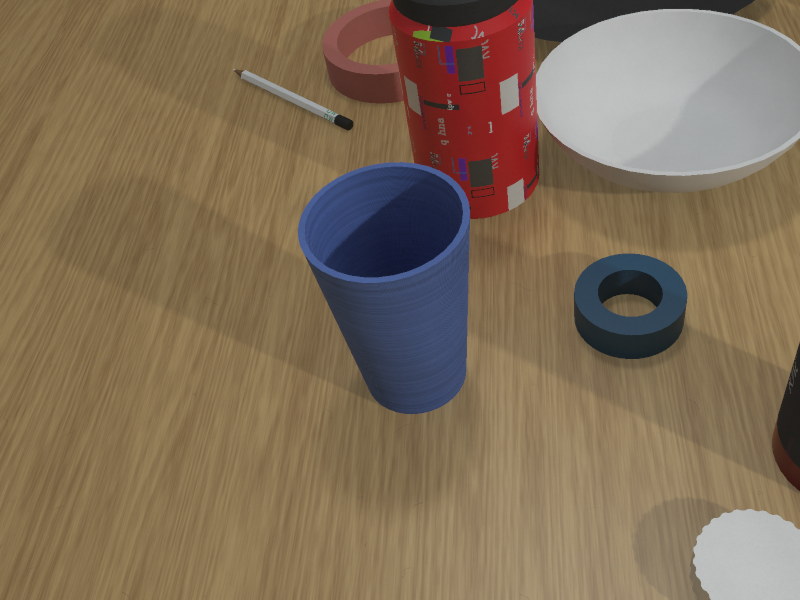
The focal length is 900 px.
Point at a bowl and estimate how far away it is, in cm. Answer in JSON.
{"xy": [672, 98], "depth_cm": 57.5}
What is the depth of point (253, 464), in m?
0.440
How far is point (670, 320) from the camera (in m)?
0.438
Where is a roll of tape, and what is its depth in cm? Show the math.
Position in the image: (624, 329)
Edge pixels: (574, 306), (685, 306)
Size in the image = 685 − 574 = 111 px
Actual size ≈ 5.4 cm
Depth = focal length × actual size / size in the image = 900 × 5.4 / 111 = 43.8 cm
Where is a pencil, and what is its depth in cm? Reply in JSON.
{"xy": [296, 99], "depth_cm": 63.1}
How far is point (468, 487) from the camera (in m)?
0.415
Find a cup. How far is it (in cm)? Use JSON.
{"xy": [405, 309], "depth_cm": 37.5}
